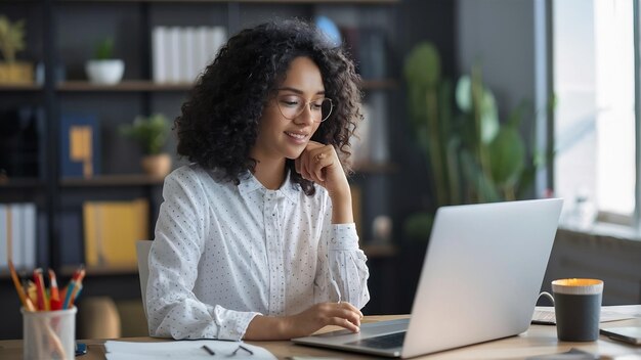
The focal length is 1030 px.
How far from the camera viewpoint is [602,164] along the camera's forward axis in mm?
4262

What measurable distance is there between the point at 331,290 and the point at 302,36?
560 millimetres

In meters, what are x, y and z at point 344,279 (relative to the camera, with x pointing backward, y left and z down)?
(-2.16, -0.05, 0.21)

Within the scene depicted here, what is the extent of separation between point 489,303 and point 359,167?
10.3 feet

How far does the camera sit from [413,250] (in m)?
5.10

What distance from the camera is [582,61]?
4.33 meters

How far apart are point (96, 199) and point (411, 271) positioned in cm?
158

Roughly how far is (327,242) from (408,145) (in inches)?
113

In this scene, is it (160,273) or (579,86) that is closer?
(160,273)

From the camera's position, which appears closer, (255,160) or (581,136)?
(255,160)

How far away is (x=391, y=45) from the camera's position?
5051 millimetres

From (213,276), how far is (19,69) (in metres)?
2.77

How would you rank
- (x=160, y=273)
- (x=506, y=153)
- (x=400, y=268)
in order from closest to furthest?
(x=160, y=273)
(x=506, y=153)
(x=400, y=268)

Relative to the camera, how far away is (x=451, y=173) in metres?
4.72

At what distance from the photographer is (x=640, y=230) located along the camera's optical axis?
391cm

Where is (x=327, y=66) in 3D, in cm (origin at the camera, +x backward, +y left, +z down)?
(-226, -1, -25)

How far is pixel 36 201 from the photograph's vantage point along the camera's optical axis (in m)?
4.88

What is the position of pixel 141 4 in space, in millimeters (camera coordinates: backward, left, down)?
(-4922, 852, -837)

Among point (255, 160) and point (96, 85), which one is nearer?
point (255, 160)

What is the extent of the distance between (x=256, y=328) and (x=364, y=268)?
0.37 meters

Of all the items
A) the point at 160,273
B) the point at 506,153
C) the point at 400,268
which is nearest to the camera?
the point at 160,273

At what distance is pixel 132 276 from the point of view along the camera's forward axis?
4.96 meters

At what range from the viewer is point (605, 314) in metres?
2.09
